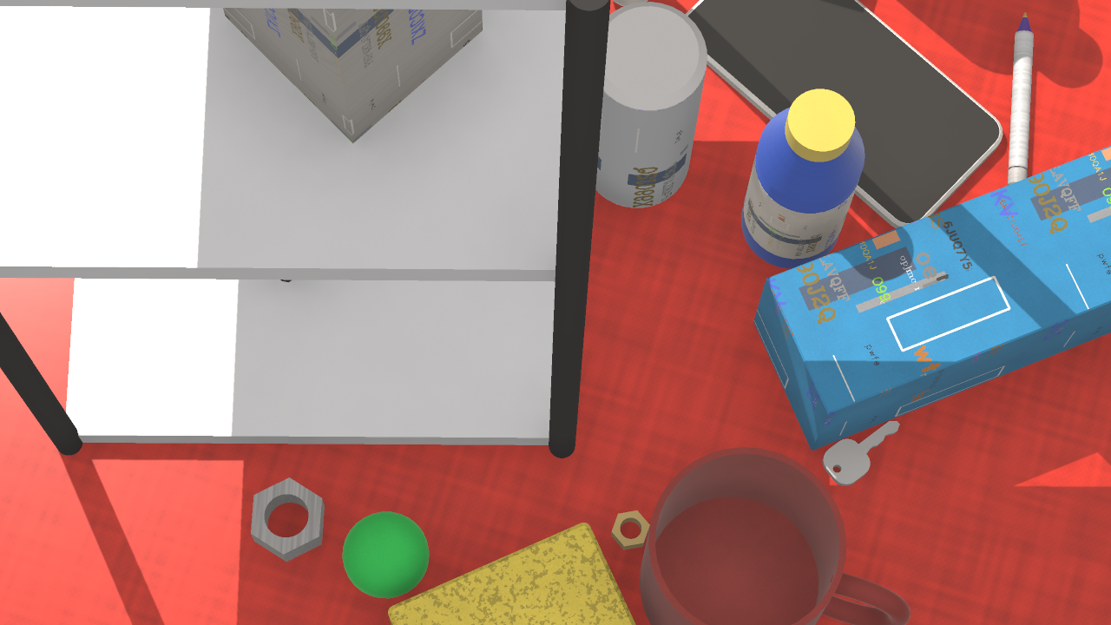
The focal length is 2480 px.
depth reading for the ball at pixel 385,555 ... 113.6 centimetres
depth reading for the key at pixel 854,456 ... 119.0 centimetres
depth reading for the point at 429,431 ... 118.1 centimetres
depth reading for the point at 953,136 ... 123.7 centimetres
depth reading for the mug at pixel 753,549 ... 117.6 centimetres
depth reading for the can at pixel 649,103 ... 110.6 centimetres
measured depth of the point at 703,173 ... 123.8 centimetres
depth at the point at 485,365 ... 119.1 centimetres
